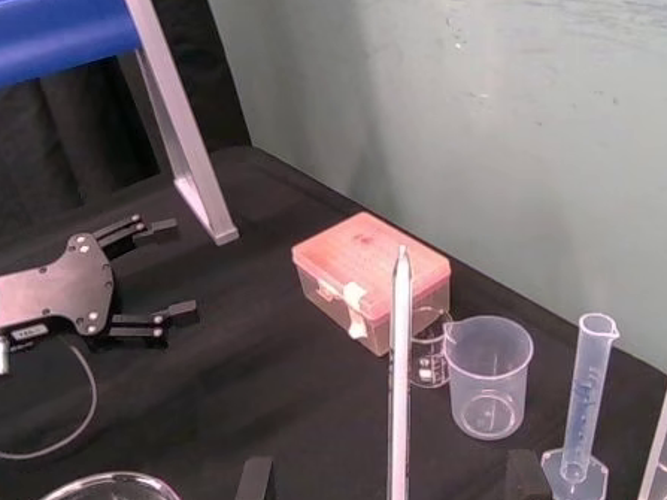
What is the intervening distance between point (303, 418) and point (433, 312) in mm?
125

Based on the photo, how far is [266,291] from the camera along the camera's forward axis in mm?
566

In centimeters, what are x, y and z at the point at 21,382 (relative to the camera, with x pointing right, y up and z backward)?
(-27.1, -11.6, -51.5)

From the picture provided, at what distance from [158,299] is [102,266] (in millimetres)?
168

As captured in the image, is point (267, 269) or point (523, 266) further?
point (523, 266)

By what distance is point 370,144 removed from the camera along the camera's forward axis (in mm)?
1111

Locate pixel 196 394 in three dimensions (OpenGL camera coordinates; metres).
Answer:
(-0.109, -0.116, -0.469)

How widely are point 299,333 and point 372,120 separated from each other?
64.9cm

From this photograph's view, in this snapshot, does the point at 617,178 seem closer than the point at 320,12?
Yes

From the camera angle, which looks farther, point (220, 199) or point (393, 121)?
point (393, 121)

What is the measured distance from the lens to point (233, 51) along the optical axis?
143.8cm

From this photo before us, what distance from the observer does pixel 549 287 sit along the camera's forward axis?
870 mm

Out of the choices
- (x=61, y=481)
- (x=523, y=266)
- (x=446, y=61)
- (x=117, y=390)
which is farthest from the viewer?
(x=523, y=266)

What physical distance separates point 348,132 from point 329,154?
0.389ft

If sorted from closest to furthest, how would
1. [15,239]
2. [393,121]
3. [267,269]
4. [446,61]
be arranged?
[267,269], [15,239], [446,61], [393,121]

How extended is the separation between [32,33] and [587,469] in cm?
55.6

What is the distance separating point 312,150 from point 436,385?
96.7cm

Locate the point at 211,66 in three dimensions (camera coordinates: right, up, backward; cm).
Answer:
(-19.4, 29.2, -95.0)

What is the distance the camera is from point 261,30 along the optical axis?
50.10 inches

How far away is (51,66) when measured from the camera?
0.54 m

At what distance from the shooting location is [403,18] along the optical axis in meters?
0.87

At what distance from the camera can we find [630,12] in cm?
58.1

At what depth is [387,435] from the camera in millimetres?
407
